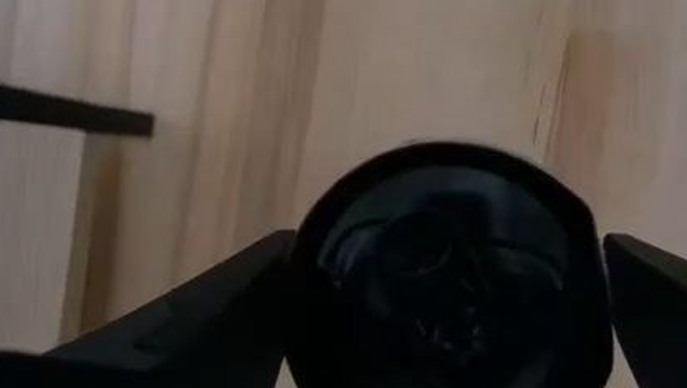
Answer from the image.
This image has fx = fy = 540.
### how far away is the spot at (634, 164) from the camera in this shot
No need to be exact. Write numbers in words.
Twenty-two centimetres

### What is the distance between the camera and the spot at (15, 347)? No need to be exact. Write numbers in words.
Twenty-two centimetres

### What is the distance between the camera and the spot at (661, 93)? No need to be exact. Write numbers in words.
Twenty-two centimetres

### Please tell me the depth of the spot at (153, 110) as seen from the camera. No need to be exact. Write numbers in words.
Twenty-six centimetres

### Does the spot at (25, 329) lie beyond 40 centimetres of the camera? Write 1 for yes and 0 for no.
0

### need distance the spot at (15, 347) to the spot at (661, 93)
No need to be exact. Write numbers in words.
Twenty-eight centimetres

